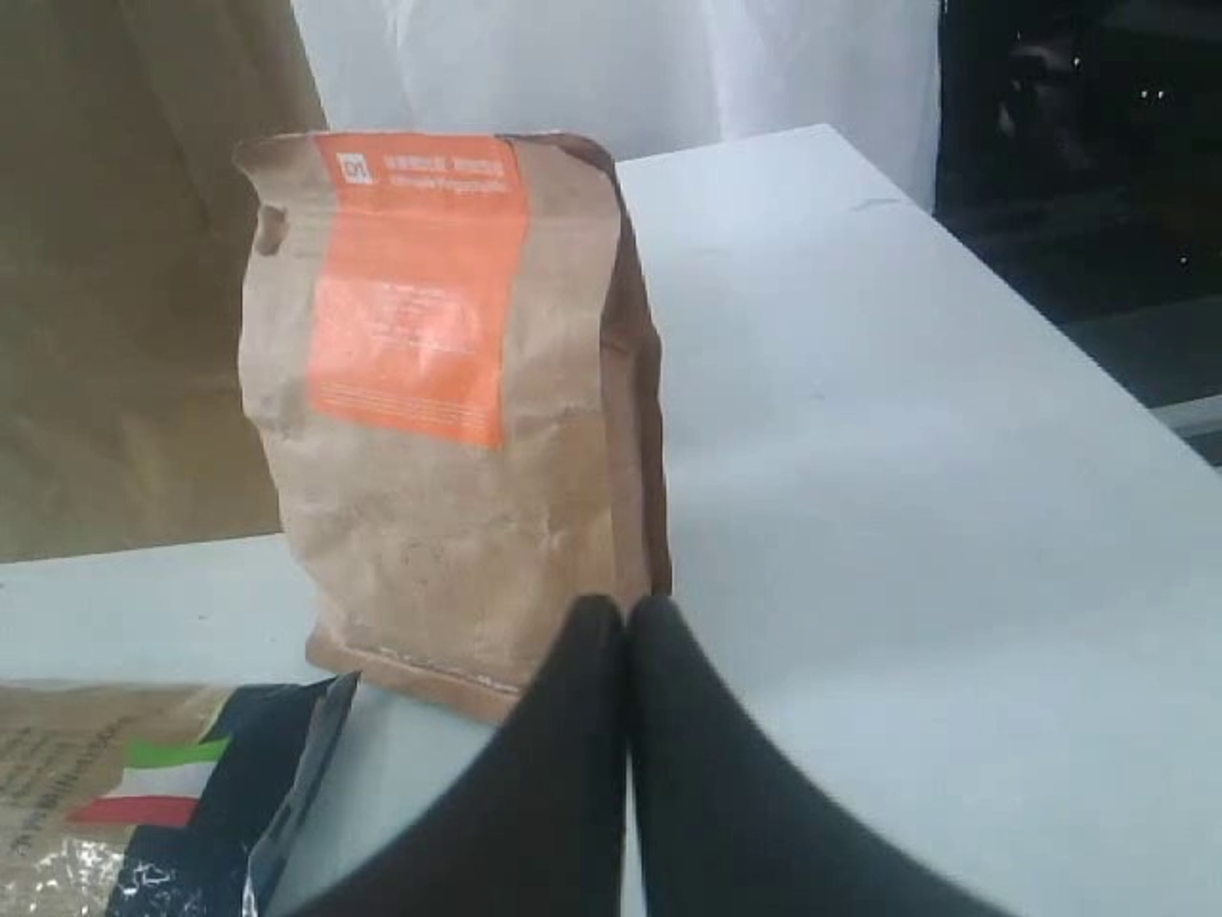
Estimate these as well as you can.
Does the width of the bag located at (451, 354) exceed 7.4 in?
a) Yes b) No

b)

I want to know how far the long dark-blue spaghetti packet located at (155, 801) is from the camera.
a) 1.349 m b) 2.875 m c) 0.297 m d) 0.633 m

c)

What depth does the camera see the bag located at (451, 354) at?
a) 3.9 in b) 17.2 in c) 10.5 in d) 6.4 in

c)

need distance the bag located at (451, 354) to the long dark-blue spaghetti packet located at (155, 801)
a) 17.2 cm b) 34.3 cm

a)

